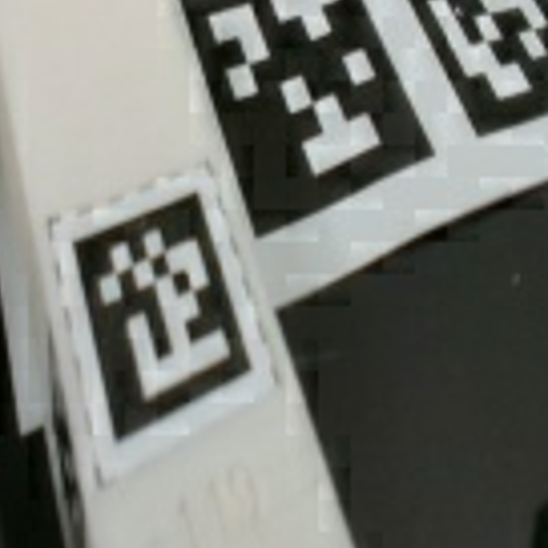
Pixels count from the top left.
The estimated depth of pixel (505, 78) from the camera is 175 millimetres.
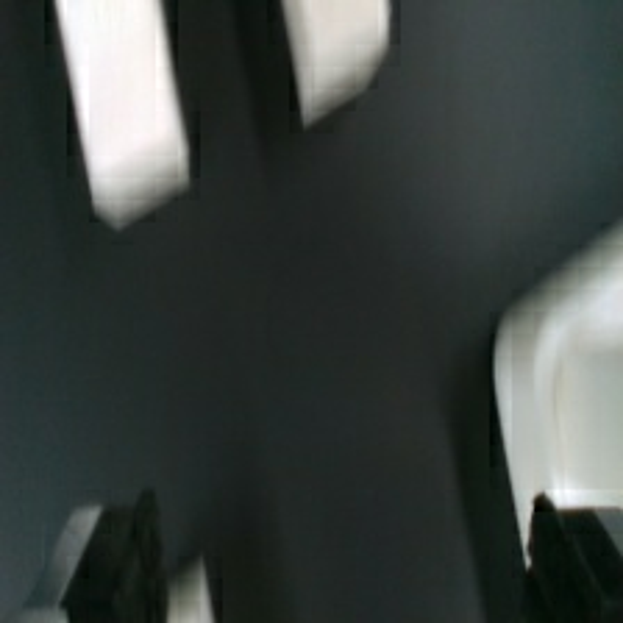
The estimated depth of pixel (468, 257) from the camera is 204 millimetres.
